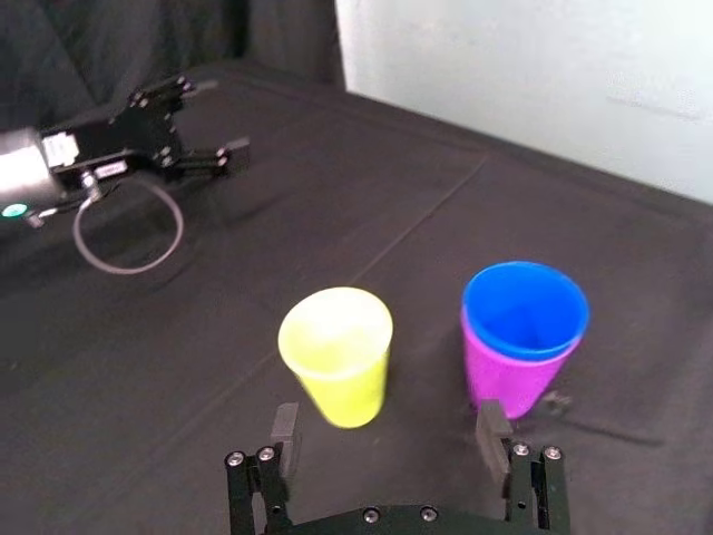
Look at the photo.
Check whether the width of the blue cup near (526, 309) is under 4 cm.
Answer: no
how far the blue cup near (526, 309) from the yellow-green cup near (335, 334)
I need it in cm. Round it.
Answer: roughly 12 cm
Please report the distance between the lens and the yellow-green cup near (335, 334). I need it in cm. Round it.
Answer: The depth is 29 cm.
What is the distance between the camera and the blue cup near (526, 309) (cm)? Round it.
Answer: Its depth is about 28 cm.
